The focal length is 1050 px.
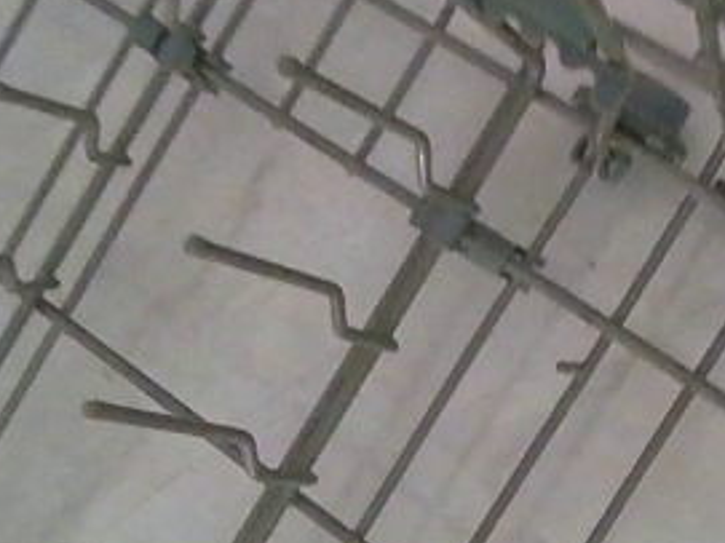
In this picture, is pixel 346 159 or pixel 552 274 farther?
pixel 346 159

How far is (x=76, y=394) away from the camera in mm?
373

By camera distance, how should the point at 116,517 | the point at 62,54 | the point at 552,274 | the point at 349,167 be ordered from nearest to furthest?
the point at 552,274 → the point at 349,167 → the point at 116,517 → the point at 62,54

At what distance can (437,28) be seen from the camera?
33.3 centimetres

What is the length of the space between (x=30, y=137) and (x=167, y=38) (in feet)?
0.23

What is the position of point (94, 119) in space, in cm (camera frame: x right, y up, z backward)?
(-9.1, 5.3, -37.7)

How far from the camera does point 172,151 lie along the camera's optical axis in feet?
1.21

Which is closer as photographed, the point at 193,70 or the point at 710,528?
the point at 710,528

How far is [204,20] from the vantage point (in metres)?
0.37

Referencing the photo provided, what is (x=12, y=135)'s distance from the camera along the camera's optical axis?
1.289ft

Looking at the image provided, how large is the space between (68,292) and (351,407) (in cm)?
11.2

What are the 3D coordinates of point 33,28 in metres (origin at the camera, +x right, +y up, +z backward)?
(-0.117, 0.088, -0.394)

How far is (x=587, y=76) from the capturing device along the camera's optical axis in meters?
0.32

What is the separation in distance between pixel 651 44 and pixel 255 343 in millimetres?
157

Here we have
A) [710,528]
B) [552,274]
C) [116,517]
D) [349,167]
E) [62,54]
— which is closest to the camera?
[710,528]

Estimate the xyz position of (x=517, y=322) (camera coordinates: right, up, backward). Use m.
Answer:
(0.047, -0.015, -0.317)

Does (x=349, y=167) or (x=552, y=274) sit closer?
(x=552, y=274)

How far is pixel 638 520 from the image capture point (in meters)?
0.30

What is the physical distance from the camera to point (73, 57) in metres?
0.39

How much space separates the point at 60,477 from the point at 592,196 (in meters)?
0.20

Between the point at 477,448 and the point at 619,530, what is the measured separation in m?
0.05

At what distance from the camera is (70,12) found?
0.39 metres
